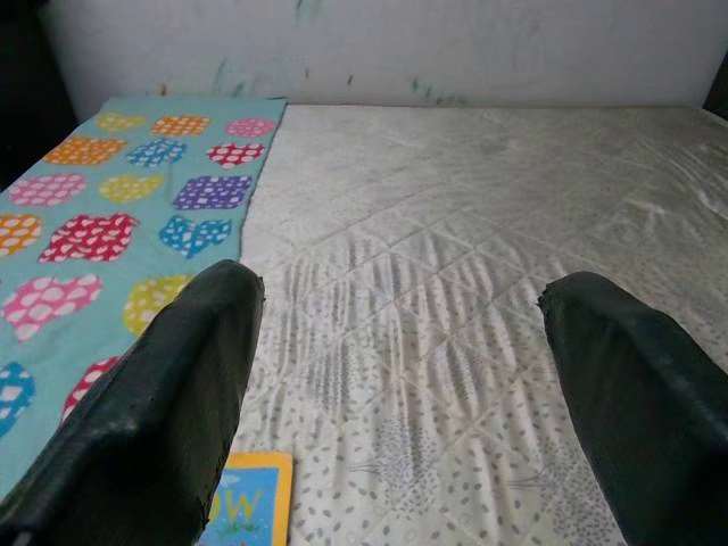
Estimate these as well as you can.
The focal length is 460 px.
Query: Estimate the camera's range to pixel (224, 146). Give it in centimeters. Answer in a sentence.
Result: Its depth is about 103.6 cm.
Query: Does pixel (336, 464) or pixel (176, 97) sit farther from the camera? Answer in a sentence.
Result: It's pixel (176, 97).
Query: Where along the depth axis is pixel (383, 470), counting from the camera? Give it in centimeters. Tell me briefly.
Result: About 45.6 cm.
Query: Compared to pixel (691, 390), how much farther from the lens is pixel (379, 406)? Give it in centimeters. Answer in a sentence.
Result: It's 45.1 cm farther away.
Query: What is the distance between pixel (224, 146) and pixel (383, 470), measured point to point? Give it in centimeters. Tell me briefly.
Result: Roughly 81.9 cm in a straight line.
